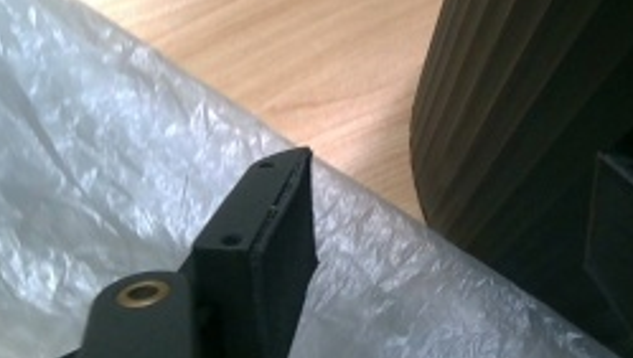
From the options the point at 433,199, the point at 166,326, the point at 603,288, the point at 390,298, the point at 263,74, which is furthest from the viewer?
the point at 263,74

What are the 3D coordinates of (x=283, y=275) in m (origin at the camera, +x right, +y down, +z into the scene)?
(-0.005, 0.015, 0.087)

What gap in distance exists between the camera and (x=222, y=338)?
0.254 feet

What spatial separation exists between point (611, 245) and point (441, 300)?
2.36 inches

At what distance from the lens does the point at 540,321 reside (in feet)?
0.44

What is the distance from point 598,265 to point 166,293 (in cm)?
6.9

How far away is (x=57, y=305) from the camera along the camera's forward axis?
157 millimetres

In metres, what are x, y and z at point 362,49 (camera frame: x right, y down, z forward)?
(0.020, -0.055, 0.230)

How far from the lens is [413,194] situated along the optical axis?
201 millimetres

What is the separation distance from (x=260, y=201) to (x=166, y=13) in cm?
16.6

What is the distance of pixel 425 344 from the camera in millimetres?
137

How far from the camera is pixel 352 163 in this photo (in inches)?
8.06

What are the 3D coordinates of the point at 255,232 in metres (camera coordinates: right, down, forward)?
(-0.008, 0.007, 0.079)

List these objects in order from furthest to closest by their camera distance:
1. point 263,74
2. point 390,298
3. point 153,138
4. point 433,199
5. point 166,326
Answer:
point 263,74
point 433,199
point 153,138
point 390,298
point 166,326

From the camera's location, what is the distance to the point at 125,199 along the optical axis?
0.516 feet

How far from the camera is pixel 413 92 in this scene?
0.728ft

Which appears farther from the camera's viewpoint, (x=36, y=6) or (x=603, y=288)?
(x=36, y=6)

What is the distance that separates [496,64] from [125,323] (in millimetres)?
98

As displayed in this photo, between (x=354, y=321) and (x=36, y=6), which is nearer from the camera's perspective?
(x=354, y=321)

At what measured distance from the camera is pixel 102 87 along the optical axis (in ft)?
0.55

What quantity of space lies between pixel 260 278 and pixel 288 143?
88mm

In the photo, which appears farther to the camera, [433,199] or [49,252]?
[433,199]

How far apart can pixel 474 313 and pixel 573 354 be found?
2.6cm
